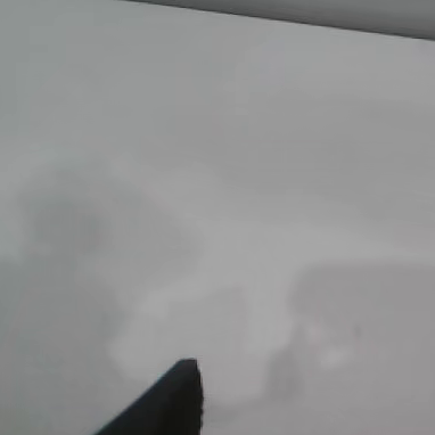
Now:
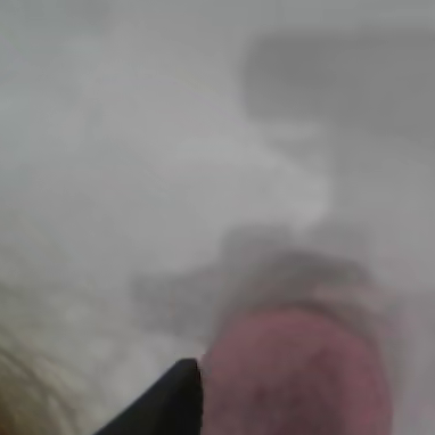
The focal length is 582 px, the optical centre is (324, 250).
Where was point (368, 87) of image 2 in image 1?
[360, 371]
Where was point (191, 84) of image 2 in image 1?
[236, 374]
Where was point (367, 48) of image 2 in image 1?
[357, 345]
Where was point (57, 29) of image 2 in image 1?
[144, 340]
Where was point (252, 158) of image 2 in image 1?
[279, 426]
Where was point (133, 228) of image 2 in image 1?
out of view
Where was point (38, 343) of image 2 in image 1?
out of view
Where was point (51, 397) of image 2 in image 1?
out of view
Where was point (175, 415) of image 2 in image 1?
on the gripper
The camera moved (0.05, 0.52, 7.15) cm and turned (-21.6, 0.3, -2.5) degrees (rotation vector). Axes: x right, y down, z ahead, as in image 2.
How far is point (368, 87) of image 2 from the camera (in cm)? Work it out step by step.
In image 1: (360, 371)
Lens distortion: small
Without the rotation = (360, 371) rotated by (21.6, -0.3, 2.5) degrees = (356, 150)
Shift in y = 150 − 87 = 63 px
Pixels from centre = 150 − 250 = -100 px
Depth = (focal length × move down − pixels from centre × move ahead) ÷ shift = (582 × 0.52 − (-100) × 7.15) ÷ 63 = (302.64 − (-715)) ÷ 63 = 1017.64 ÷ 63 = 16.2 cm
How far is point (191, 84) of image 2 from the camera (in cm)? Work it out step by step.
In image 1: (236, 374)
Lens distortion: small
Without the rotation = (236, 374) rotated by (21.6, -0.3, 2.5) degrees = (233, 148)
Shift in y = 148 − 84 = 64 px
Pixels from centre = 148 − 250 = -102 px
Depth = (focal length × move down − pixels from centre × move ahead) ÷ shift = (582 × 0.52 − (-102) × 7.15) ÷ 64 = (302.64 − (-729.3)) ÷ 64 = 1031.94 ÷ 64 = 16.1 cm
